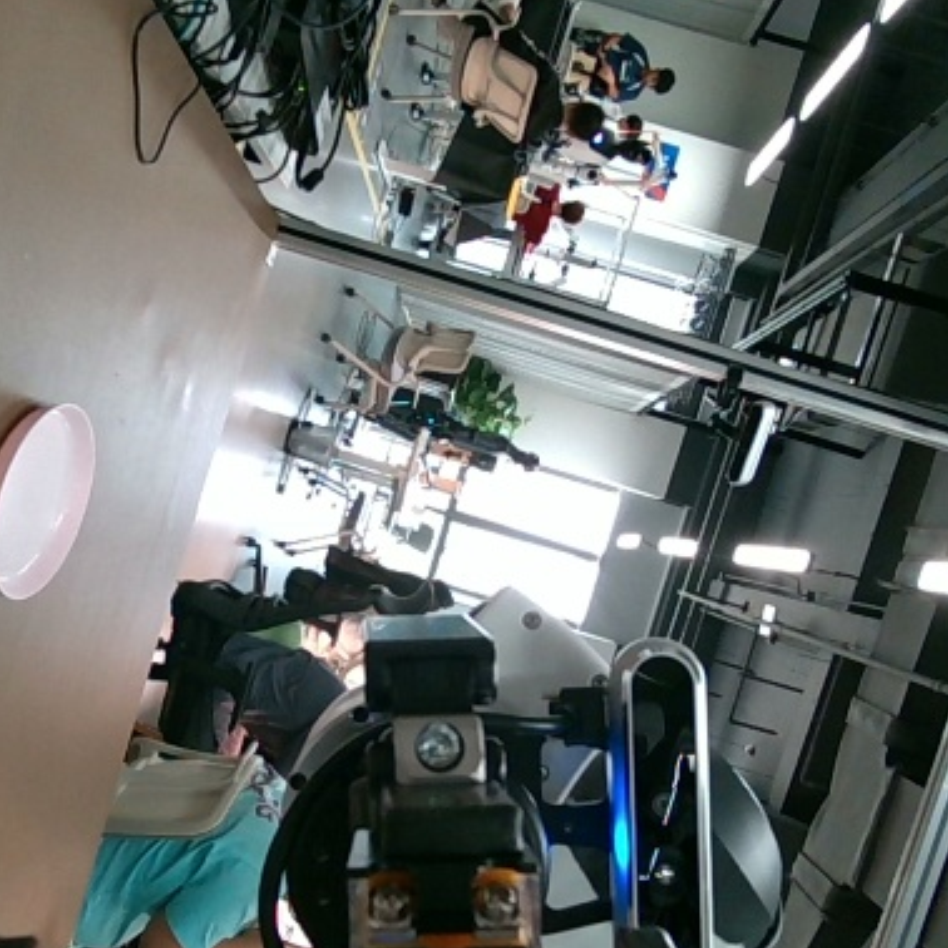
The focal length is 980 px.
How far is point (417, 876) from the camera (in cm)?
23.8
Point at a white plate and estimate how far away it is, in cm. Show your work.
Pixel: (41, 477)
Edge pixels: (5, 596), (63, 404)
Size in the image = √((63 - 5)² + (596 - 404)²) = 201 px
Physical size ≈ 18.0 cm
Depth = focal length × physical size / size in the image = 980 × 18.0 / 201 = 87.8 cm
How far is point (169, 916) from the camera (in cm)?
188.6
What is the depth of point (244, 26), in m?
0.98
